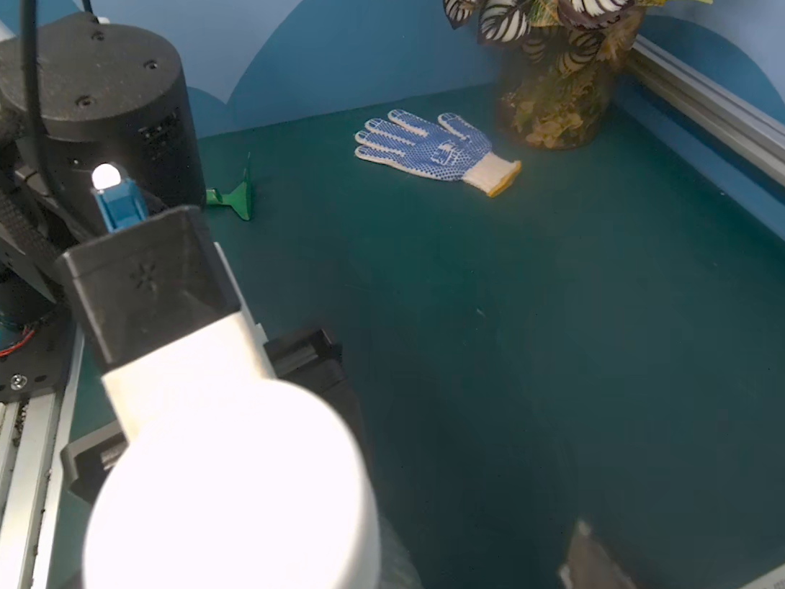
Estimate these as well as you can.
the white cap near 235,540 side-to-side offset from the fingertips:
Left 2 centimetres.
Camera frame vertical offset sign from the tool axis for the white cap near 235,540:
Up.
